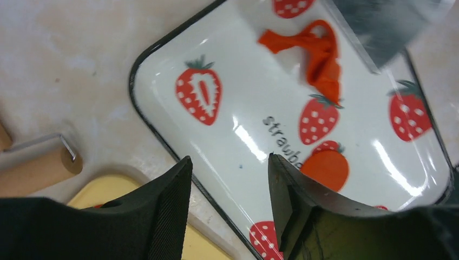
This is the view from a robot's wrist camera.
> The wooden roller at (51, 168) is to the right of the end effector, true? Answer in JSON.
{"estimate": false}
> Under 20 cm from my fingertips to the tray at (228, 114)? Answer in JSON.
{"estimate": true}
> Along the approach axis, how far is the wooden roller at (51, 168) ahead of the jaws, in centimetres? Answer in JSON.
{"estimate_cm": 2.9}
